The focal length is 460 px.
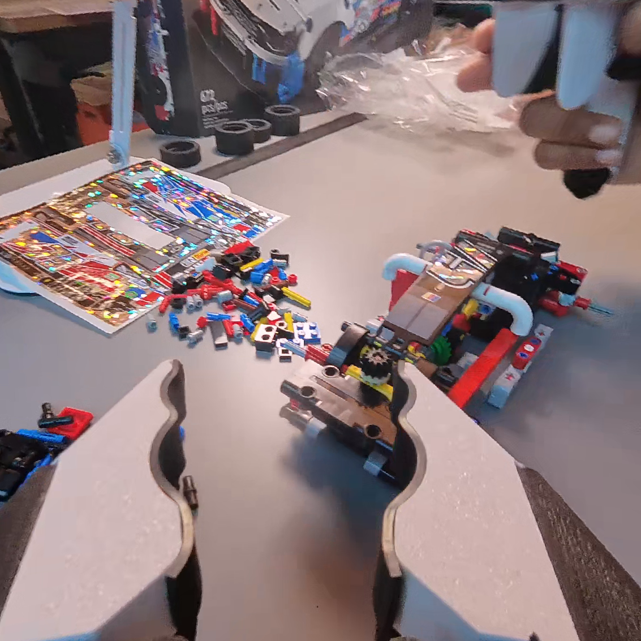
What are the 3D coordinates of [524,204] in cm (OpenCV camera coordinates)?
(18.7, -9.7, 47.0)

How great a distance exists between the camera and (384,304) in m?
0.325

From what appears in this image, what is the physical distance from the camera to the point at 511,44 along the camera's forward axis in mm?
305

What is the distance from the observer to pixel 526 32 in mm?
304

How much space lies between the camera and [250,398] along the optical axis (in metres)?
0.245

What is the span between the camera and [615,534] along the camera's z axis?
0.192 m

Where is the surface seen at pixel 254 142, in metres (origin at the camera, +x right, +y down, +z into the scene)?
(-0.081, -0.192, 0.574)

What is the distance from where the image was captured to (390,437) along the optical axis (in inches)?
6.75

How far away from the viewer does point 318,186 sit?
1.585 ft

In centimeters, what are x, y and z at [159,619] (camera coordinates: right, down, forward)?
(-2.4, 4.5, 6.0)

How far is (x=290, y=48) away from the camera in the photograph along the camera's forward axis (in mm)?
609

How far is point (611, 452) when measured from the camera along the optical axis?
23.0 centimetres
